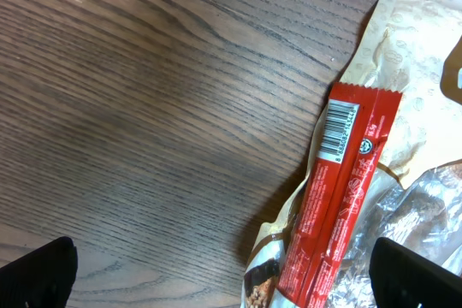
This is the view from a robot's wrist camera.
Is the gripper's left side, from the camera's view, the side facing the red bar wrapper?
no
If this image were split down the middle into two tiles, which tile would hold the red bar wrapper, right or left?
right
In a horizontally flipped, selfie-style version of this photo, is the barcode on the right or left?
left
